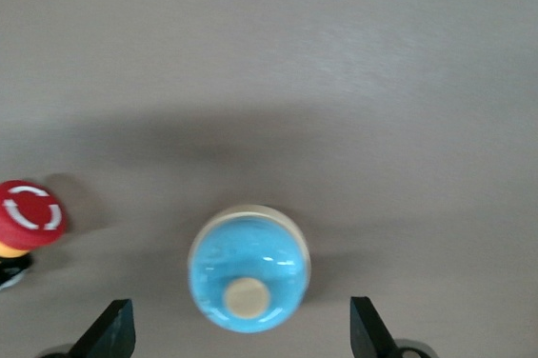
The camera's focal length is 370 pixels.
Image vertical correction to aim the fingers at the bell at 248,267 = Up
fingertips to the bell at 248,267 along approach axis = 1 centimetre
